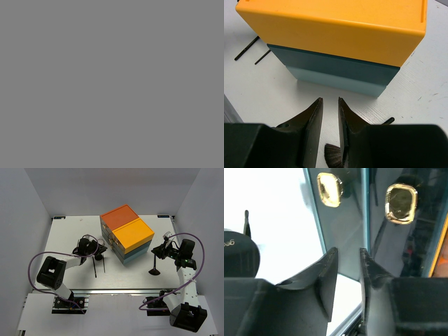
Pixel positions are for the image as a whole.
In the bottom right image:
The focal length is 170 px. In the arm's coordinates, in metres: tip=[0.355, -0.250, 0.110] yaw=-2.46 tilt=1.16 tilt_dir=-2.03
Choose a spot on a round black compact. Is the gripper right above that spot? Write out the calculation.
Round black compact: at (235, 257)
Where the gripper would land: (271, 229)
Offset right in the image ~ -0.053 m
Offset up in the image ~ 0.007 m, after correcting for the viewing angle (in raw pixels, the point is below the landing spot)
Image right, in the arm's axes = (cos(yaw), sin(yaw)) = (cos(-2.46), sin(-2.46)) = (-0.777, -0.630)
Image up, in the arm's axes = (-sin(yaw), cos(yaw)) = (0.630, -0.777)
Move = offset right * image right + offset up * image up = -0.053 * (-0.777, -0.630) + 0.007 * (0.630, -0.777) = (0.046, 0.028) m
New position = tip + move = (0.355, -0.250) + (0.046, 0.028) = (0.401, -0.222) m
Distance to move = sqrt(0.046**2 + 0.028**2) = 0.054 m
Lined up (within 0.02 m)? 0.054 >= 0.02, so no
